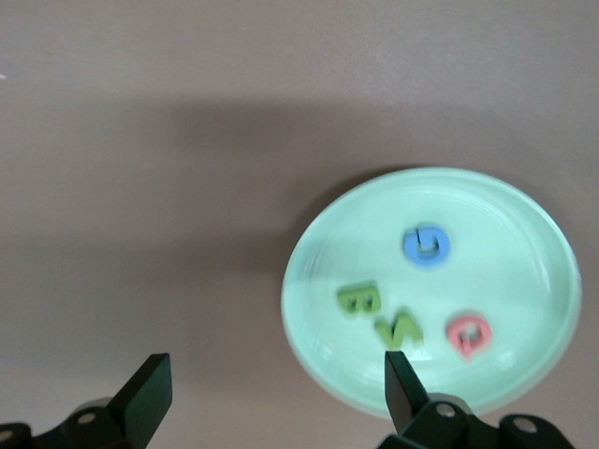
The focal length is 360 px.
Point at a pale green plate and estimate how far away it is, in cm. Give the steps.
Location: (524, 214)
Endpoints: (280, 298), (581, 286)
Apparent span = sqrt((581 - 280)^2 + (298 - 286)^2) = 301 px
True span: about 19.8 cm
Distance from the camera = focal length * true span / apparent span = 360 * 19.8 / 301 = 23.7 cm
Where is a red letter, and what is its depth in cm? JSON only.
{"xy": [468, 335], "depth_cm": 27.6}
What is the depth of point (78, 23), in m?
0.239
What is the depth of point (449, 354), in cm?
28.4
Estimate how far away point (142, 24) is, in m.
0.234
